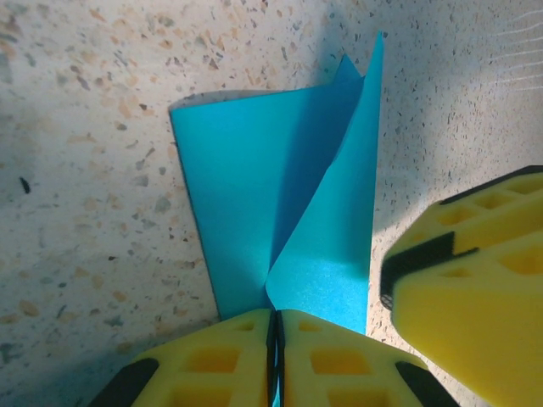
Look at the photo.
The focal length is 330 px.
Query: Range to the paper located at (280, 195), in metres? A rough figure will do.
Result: 0.09 metres
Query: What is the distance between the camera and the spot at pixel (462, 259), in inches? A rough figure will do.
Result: 3 inches
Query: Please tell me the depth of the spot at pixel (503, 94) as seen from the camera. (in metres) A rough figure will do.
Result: 0.26 metres
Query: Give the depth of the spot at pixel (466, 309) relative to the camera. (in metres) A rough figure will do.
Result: 0.07 metres
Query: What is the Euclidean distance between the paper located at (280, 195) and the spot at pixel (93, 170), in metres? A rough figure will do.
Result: 0.05 metres
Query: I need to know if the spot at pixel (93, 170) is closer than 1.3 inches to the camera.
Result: No
